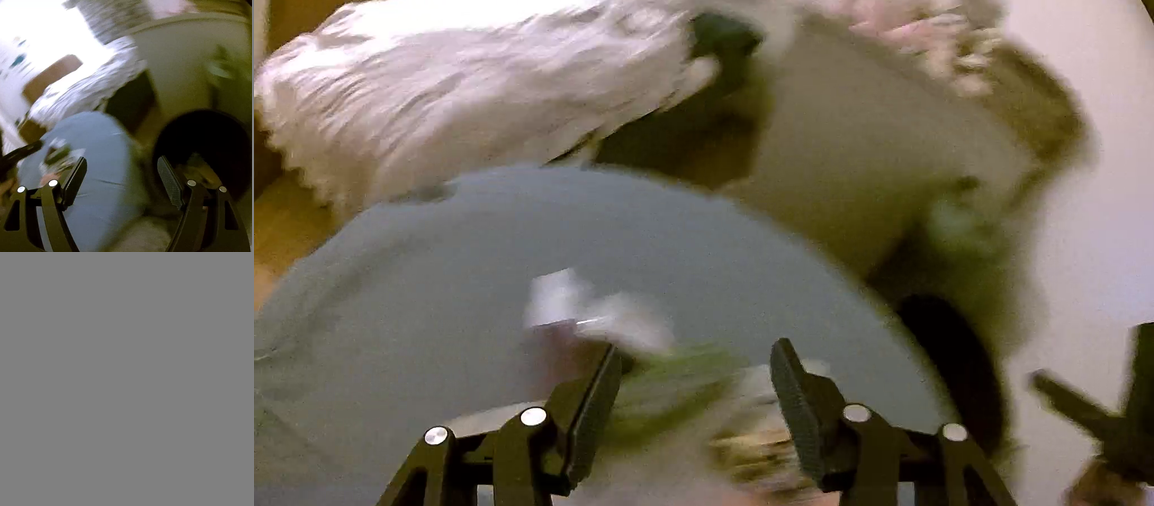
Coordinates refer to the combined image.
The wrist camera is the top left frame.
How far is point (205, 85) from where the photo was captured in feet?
1.46

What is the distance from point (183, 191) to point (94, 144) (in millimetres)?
242

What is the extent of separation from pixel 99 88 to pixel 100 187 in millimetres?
712

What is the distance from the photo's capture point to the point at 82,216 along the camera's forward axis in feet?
0.52

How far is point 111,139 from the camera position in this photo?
0.875ft

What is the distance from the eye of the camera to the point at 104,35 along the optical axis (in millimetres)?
1659

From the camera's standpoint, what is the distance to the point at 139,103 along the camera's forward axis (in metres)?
0.98

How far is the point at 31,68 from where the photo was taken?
1725 mm

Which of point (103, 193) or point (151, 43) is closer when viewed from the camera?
point (103, 193)

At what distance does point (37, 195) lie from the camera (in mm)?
57

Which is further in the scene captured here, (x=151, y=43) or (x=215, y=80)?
(x=151, y=43)

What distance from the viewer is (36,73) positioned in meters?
1.86

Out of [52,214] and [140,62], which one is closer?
[52,214]

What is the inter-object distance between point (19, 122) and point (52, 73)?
4.087ft

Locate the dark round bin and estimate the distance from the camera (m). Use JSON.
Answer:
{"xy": [207, 140], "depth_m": 0.319}

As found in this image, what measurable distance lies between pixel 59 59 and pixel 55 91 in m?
0.95

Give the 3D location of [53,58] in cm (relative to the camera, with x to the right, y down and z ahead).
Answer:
(-161.6, -155.8, 203.6)

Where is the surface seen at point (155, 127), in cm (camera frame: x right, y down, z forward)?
(23.8, 0.8, 95.0)
